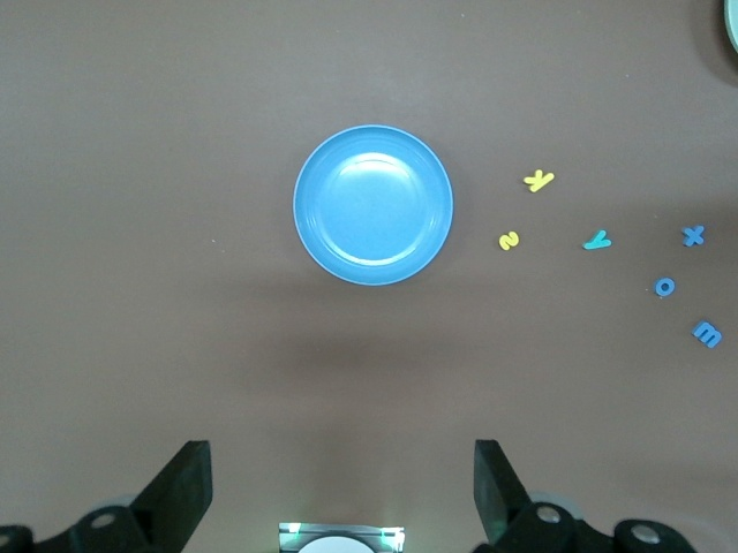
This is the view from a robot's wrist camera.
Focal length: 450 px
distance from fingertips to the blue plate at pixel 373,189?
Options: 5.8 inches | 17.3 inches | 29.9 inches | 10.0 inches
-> 17.3 inches
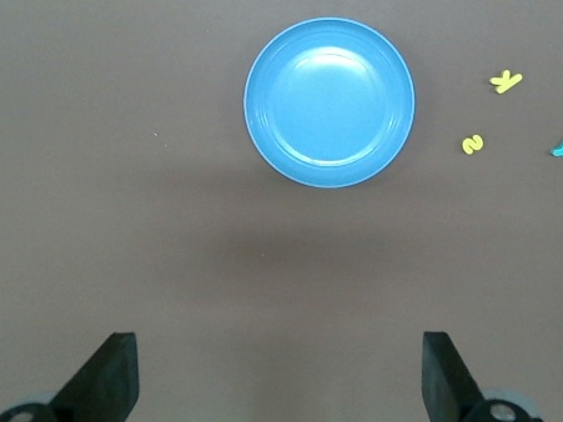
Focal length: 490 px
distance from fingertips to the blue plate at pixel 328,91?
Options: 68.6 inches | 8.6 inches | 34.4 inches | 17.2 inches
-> 17.2 inches
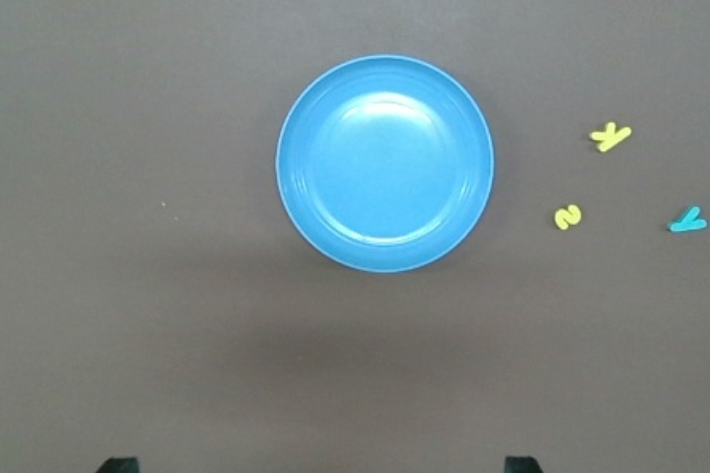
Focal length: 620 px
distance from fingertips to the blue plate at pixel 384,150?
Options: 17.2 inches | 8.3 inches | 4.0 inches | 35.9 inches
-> 17.2 inches
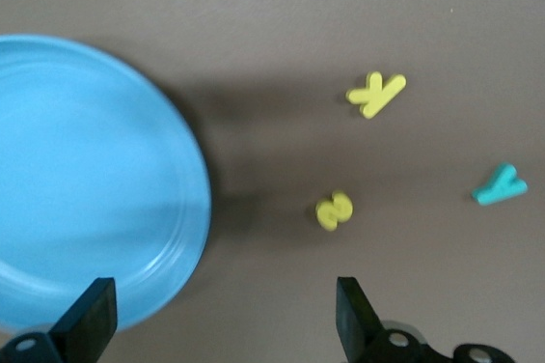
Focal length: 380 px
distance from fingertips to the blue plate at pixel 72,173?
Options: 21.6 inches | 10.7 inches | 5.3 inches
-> 5.3 inches
